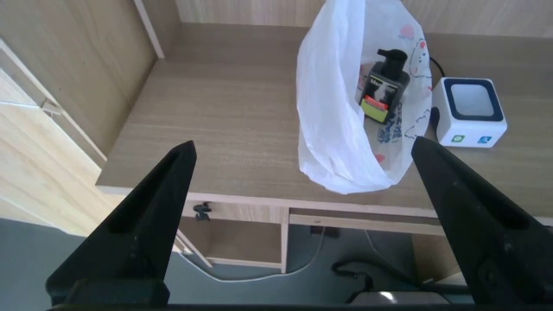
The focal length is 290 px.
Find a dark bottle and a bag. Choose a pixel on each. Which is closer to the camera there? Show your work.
Dark bottle: pixel (386, 83), depth ≈ 46.6 cm
Bag: pixel (354, 150), depth ≈ 35.3 cm
Comparison: 35.3 < 46.6
Closer: bag
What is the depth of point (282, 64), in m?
0.633
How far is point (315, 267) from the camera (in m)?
1.076
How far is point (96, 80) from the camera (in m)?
0.499
